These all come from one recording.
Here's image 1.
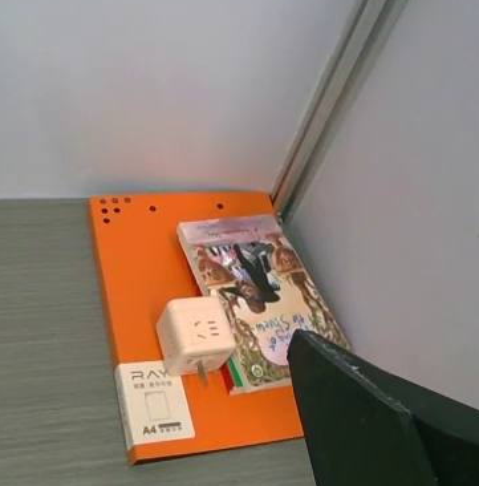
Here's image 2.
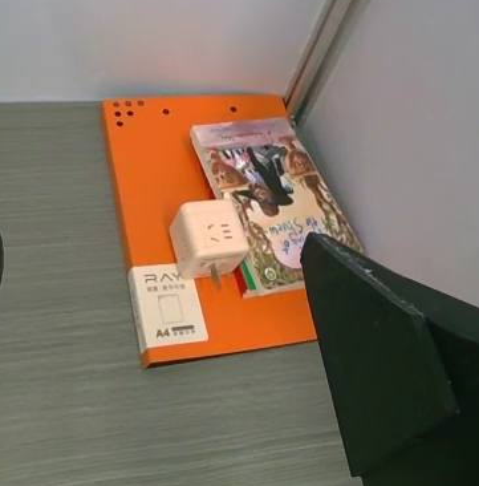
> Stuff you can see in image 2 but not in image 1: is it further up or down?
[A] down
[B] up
[A]
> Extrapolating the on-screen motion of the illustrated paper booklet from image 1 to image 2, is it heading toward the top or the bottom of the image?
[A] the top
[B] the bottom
[A]
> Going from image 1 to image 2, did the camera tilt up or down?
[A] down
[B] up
[A]
